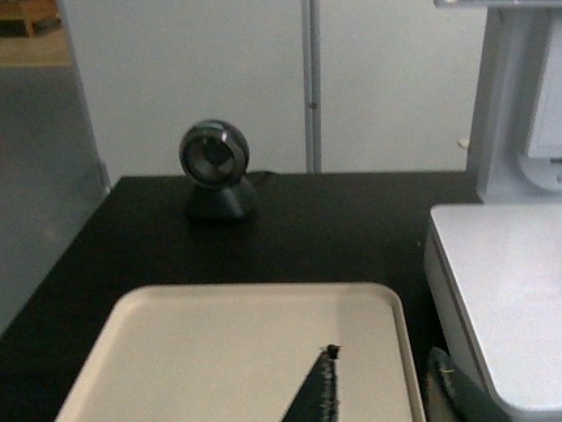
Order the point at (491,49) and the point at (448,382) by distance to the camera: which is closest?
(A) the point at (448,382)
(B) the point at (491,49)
A
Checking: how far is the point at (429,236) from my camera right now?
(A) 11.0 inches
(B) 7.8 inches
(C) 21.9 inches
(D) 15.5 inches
C
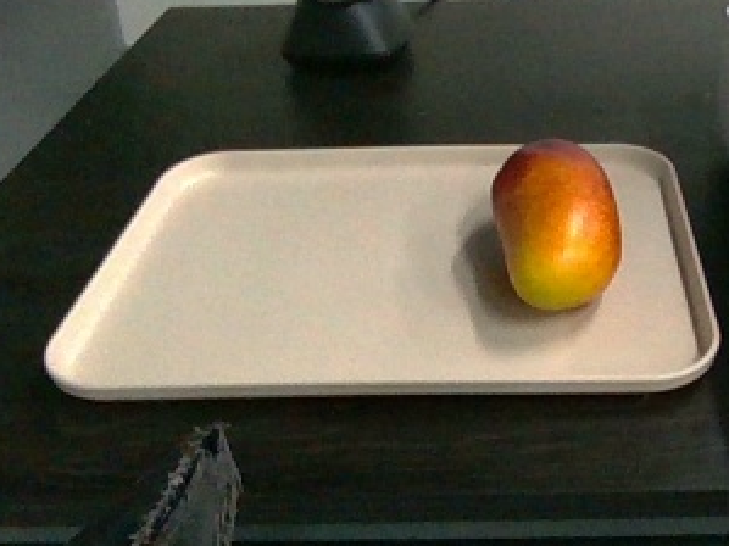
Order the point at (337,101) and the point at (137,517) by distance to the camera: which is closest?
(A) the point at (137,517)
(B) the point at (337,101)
A
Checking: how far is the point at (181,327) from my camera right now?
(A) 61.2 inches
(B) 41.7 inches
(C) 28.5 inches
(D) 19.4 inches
D
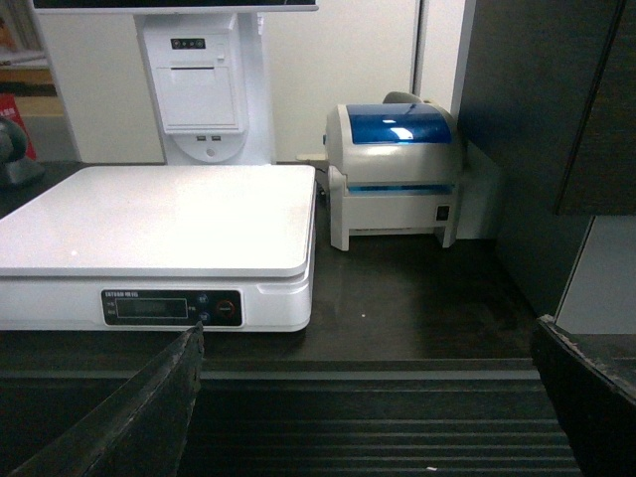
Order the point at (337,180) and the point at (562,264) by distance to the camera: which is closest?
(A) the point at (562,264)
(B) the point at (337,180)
A
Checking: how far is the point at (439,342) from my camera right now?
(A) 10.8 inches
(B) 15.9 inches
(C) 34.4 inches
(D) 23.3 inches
B
